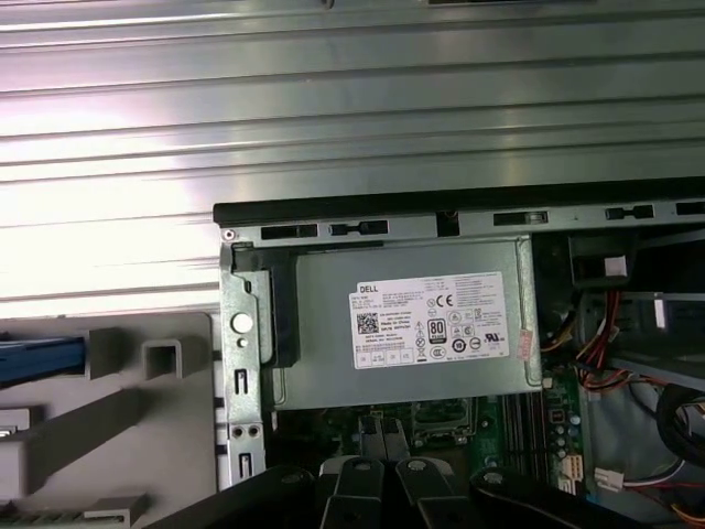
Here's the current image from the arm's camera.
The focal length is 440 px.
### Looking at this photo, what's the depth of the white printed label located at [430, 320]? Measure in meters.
About 0.216 m

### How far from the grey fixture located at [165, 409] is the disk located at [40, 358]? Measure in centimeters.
About 11.1 cm

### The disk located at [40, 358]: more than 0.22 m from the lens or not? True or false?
True

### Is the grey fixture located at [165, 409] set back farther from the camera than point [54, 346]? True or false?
True

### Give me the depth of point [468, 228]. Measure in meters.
About 0.210 m

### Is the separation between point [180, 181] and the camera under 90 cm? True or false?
True

